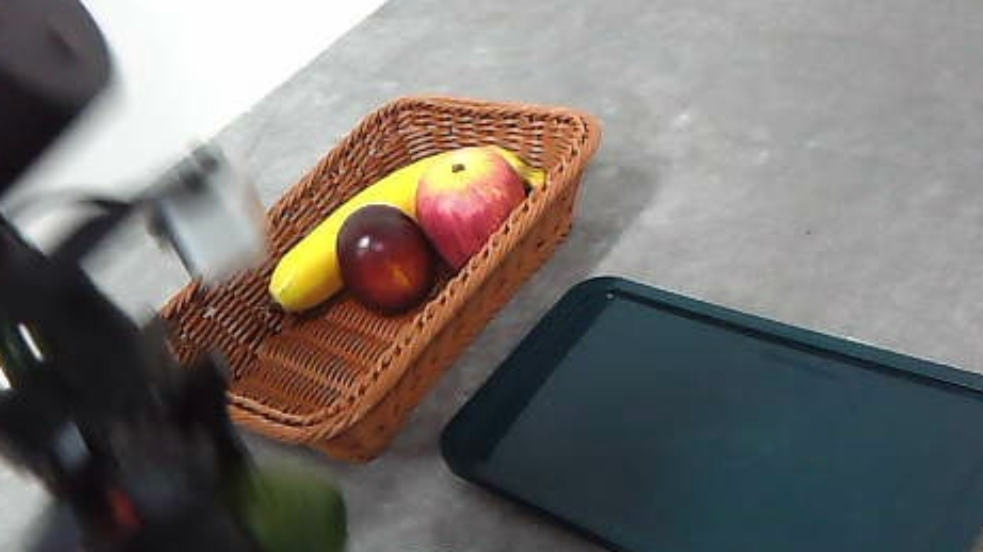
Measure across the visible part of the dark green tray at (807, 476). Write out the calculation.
Physical size ≈ 27.0 cm
Edges: (527, 334), (975, 544)
Apparent size = √((975 − 527)² + (544 − 334)²) = 495 px
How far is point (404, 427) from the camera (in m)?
0.56
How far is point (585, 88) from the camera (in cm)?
77.9
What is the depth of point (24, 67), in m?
0.24
